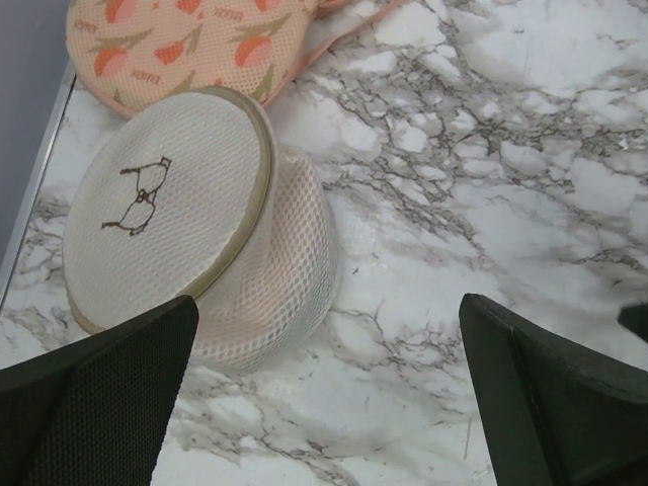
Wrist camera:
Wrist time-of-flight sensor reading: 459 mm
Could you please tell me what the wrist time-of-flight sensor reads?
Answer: 459 mm
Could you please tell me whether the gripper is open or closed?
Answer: The gripper is open.
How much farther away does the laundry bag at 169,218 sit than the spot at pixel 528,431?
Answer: approximately 15.9 centimeters
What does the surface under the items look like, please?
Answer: White and grey marble-patterned surface
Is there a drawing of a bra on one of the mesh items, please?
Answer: Yes, there is.
